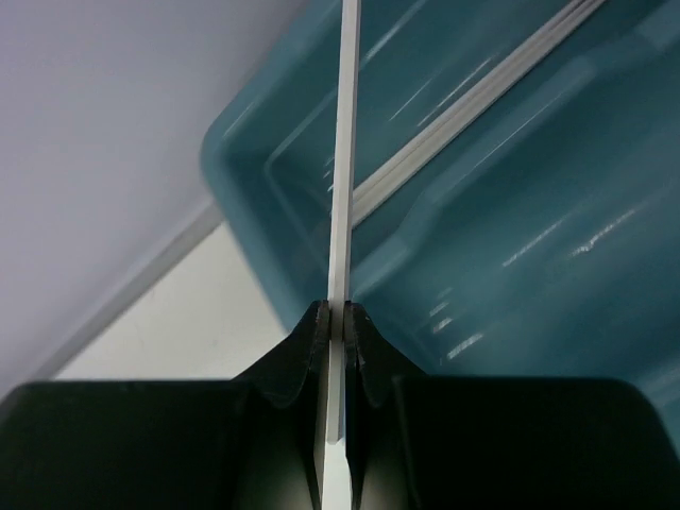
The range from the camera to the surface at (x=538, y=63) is 10.1 in.
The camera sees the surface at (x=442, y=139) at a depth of 10.9 in.
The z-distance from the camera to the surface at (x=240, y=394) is 1.5 in.
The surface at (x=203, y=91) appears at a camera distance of 12.5 in.
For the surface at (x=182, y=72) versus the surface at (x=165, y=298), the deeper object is the surface at (x=165, y=298).
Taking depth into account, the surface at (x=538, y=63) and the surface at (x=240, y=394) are 11.3 in apart.
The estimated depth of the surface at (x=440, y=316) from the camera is 10.4 in.
